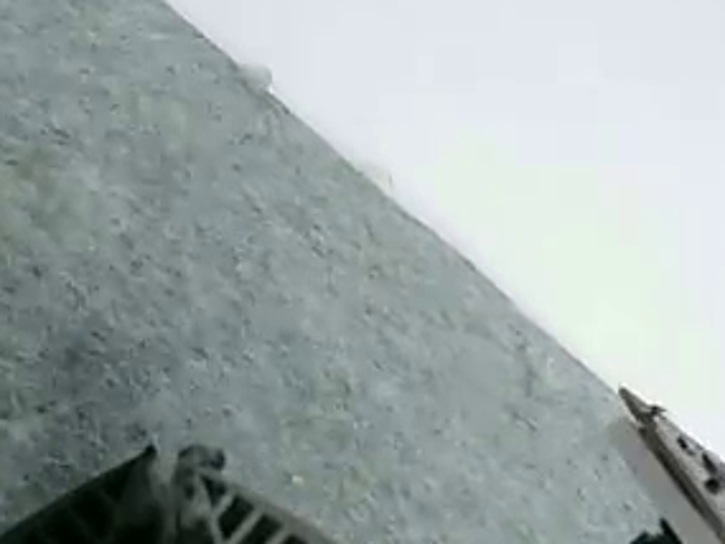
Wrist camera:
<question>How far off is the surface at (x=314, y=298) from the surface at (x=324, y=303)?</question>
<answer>approximately 0.5 cm</answer>
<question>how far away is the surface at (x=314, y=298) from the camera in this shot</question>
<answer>approximately 37.8 cm</answer>
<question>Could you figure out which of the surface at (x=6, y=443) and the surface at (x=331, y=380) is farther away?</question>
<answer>the surface at (x=331, y=380)</answer>
